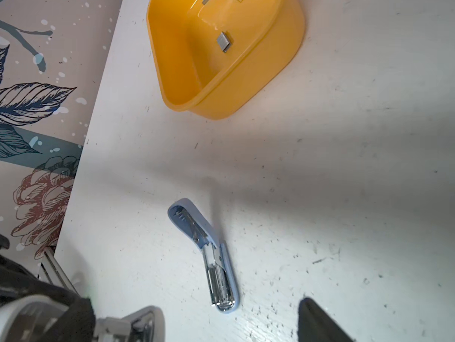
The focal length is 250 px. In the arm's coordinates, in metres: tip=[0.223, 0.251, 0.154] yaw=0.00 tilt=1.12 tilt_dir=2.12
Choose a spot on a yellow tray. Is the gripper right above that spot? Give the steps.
Yellow tray: at (225, 99)
Going straight down, the gripper lands at: (335, 295)
Offset right in the picture ≈ -0.056 m
Offset up in the picture ≈ 0.169 m
Picture right, in the arm's axes = (cos(yaw), sin(yaw)) = (cos(0.00), sin(0.00)) = (1.000, 0.000)
Picture up, in the arm's axes = (-sin(yaw), cos(yaw)) = (0.000, 1.000)
Move = offset right × picture right + offset up × picture up = -0.056 × (1.000, 0.000) + 0.169 × (0.000, 1.000) = (-0.056, 0.169) m
Target = tip + move = (0.223, 0.251) + (-0.056, 0.169) = (0.167, 0.420) m
Length of the move = √((-0.056)² + 0.169²) = 0.178 m
Lined up (within 0.02 m)? 0.178 ≥ 0.02, so no
